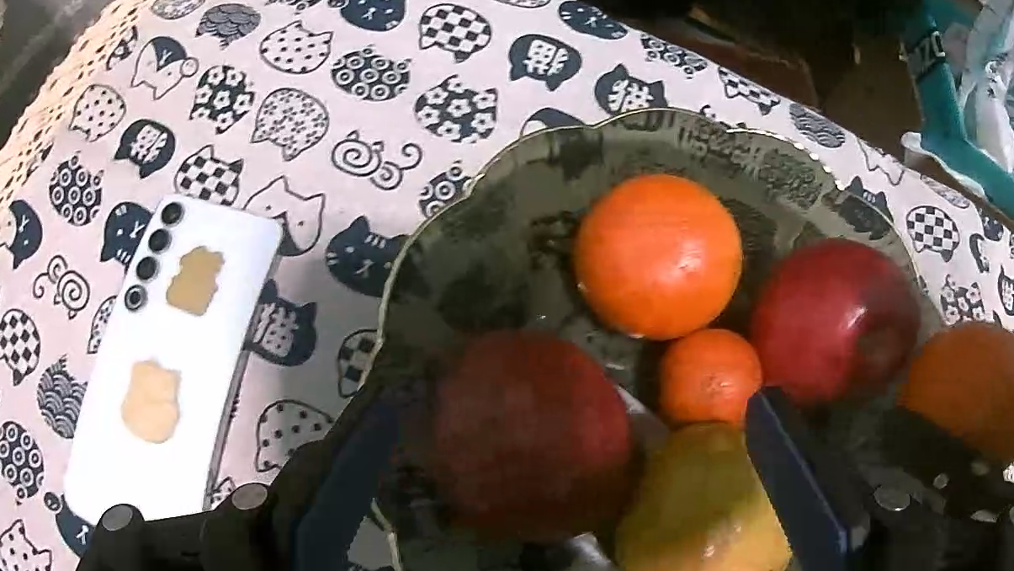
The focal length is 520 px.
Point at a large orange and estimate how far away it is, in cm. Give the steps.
Pixel: (658, 242)
Edges: (574, 242), (740, 271)
Apparent size = √((740 − 574)² + (271 − 242)²) = 169 px
Actual size ≈ 6.6 cm
Depth = focal length × actual size / apparent size = 520 × 6.6 / 169 = 20.3 cm
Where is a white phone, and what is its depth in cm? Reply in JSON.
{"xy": [153, 418], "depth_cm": 15.1}
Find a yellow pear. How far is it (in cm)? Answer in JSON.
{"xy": [700, 543], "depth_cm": 13.2}
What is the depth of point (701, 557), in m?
0.13
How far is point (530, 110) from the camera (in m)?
0.25
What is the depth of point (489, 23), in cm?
26.0
